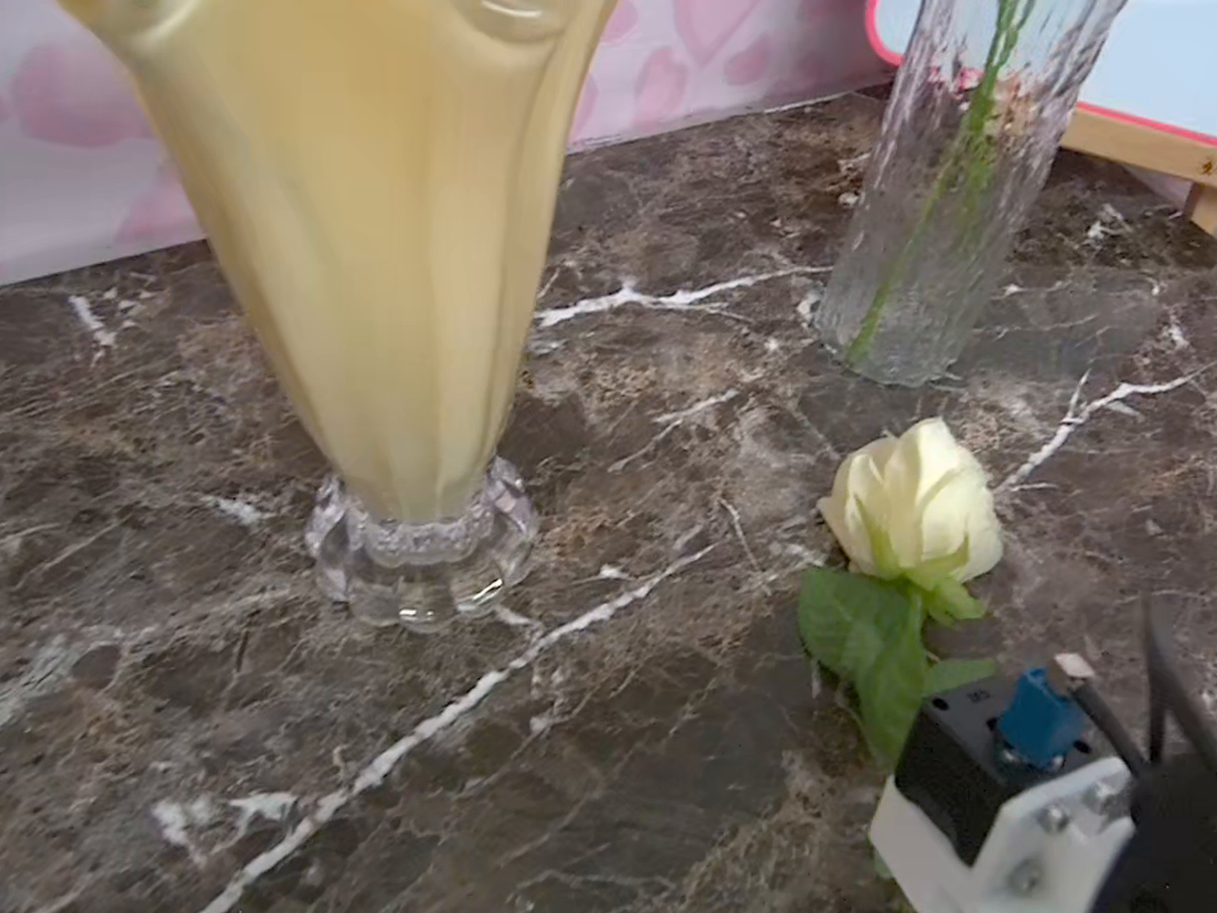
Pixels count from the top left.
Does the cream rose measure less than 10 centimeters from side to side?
Yes.
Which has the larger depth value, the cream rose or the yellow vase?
cream rose
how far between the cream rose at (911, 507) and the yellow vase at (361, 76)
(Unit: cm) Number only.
24.1
